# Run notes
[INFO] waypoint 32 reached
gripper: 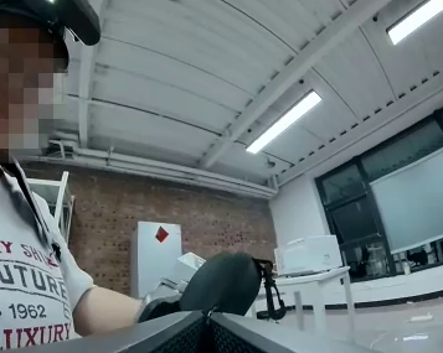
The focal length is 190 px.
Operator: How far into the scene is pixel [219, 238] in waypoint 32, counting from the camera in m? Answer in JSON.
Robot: {"result_m": 3.23}
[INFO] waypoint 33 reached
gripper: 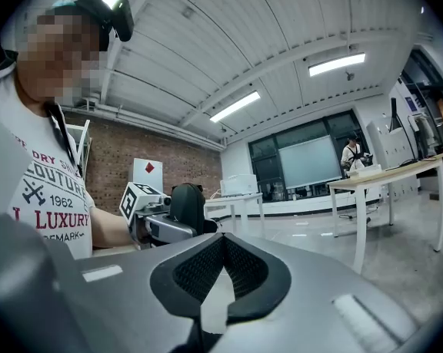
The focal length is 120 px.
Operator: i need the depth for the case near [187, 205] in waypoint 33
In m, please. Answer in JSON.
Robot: {"result_m": 0.18}
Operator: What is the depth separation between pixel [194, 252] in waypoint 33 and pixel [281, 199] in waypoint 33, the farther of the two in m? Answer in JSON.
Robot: {"result_m": 3.18}
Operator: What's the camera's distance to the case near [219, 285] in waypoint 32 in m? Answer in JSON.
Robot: {"result_m": 0.11}
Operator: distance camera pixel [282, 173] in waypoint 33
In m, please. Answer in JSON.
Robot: {"result_m": 3.27}
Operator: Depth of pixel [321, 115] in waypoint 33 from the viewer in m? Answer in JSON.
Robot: {"result_m": 2.45}
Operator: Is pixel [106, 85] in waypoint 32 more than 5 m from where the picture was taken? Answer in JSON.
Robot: {"result": false}
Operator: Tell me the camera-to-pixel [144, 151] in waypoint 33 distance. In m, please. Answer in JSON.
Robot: {"result_m": 2.44}
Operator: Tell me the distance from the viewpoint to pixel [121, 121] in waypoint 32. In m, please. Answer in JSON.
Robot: {"result_m": 2.47}
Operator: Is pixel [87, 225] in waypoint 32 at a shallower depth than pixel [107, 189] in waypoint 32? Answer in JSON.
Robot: {"result": true}
